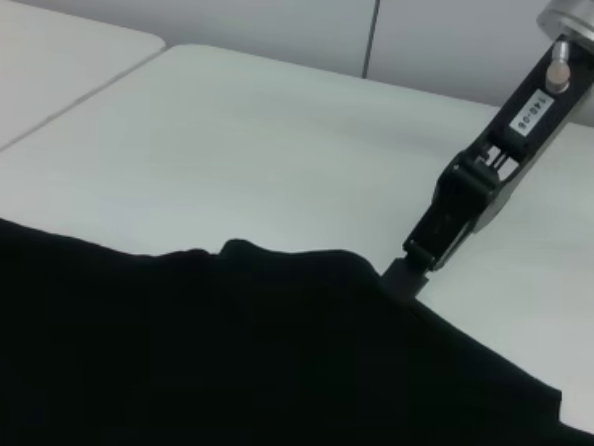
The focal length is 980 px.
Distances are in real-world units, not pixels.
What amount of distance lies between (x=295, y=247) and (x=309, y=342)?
4.37 inches

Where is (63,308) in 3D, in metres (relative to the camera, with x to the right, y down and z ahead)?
(-0.106, 0.039, 0.443)

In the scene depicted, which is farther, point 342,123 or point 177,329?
point 342,123

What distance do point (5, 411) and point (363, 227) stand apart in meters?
0.26

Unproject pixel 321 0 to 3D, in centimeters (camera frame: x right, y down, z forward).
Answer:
(2.0, -18.6, 82.0)

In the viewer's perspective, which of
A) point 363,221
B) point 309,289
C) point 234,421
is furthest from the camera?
point 363,221

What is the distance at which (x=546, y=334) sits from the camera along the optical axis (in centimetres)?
49.9

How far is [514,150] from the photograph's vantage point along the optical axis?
0.47 m

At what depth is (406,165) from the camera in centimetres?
67.0

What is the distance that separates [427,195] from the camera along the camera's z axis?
628 millimetres

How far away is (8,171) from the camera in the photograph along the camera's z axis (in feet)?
1.87

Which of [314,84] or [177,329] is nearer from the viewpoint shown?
[177,329]

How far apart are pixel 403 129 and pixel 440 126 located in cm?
3.5

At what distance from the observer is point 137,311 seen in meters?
0.45

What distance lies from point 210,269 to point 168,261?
0.02 meters

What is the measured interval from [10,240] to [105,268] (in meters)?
0.05

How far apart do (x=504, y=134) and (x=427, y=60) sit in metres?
0.36

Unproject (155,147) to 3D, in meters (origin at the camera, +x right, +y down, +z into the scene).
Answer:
(-0.092, -0.049, 0.634)

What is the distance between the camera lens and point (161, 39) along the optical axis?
0.87 metres

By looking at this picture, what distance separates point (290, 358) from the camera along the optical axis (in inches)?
16.71

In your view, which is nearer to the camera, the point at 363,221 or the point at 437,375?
the point at 437,375

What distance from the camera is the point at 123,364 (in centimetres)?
40.9

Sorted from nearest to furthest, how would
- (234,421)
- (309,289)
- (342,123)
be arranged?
(234,421) < (309,289) < (342,123)
